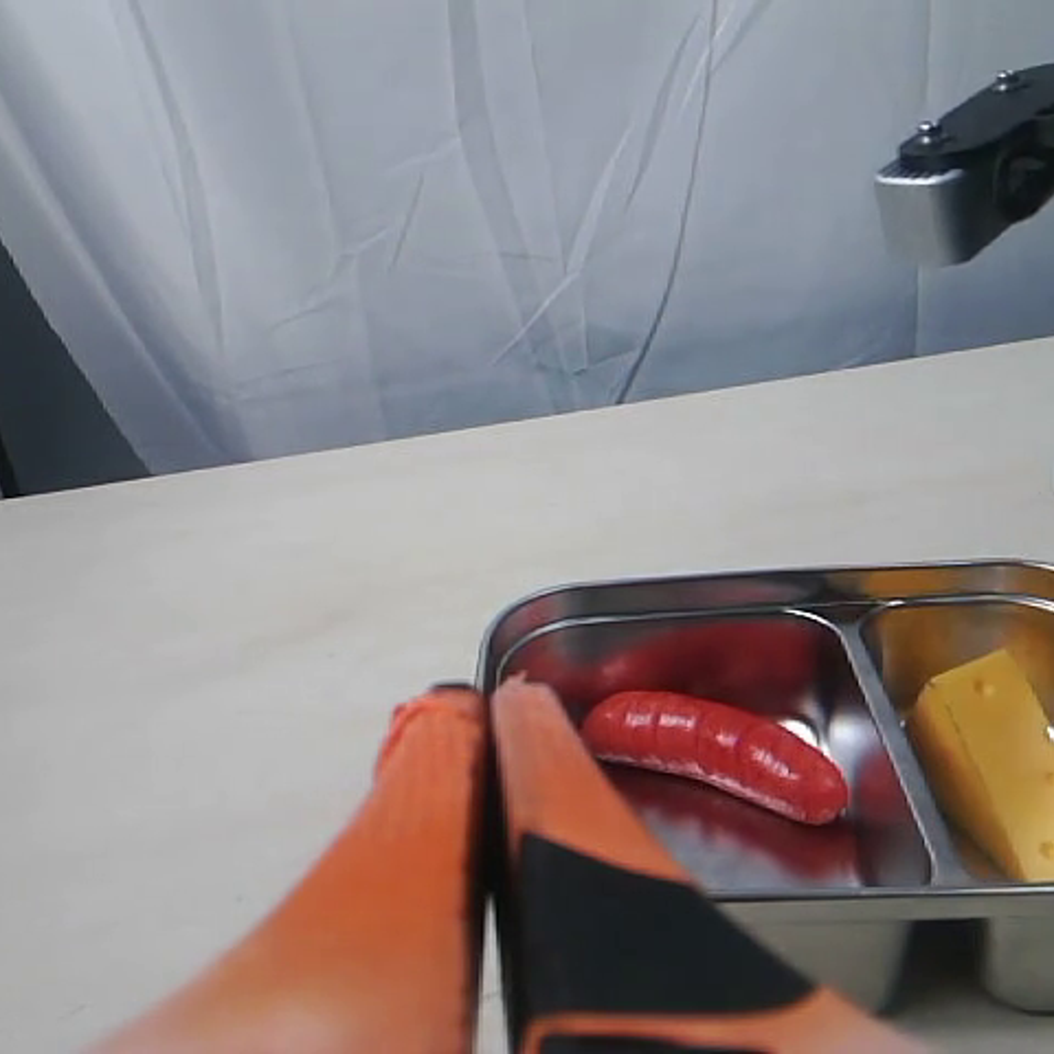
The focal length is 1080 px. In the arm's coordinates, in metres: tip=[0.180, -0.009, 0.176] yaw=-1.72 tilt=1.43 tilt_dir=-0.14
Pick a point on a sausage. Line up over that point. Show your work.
Sausage: pixel (719, 754)
Going straight down, the gripper lands: below the picture
Error right in the picture ≈ 0.070 m
Error up in the picture ≈ 0.201 m
Picture right, in the arm's axes = (cos(yaw), sin(yaw)) = (cos(-1.72), sin(-1.72)) = (-0.149, -0.989)
Picture up, in the arm's axes = (-sin(yaw), cos(yaw)) = (0.989, -0.149)
Move = error right × picture right + error up × picture up = 0.070 × (-0.149, -0.989) + 0.201 × (0.989, -0.149) = (0.188, -0.099) m
Target = tip + move = (0.180, -0.009) + (0.188, -0.099) = (0.368, -0.108) m
Distance to move = √(0.188² + (-0.099)²) = 0.212 m
Already lined up (within 0.02 m)? 0.212 ≥ 0.02, so no
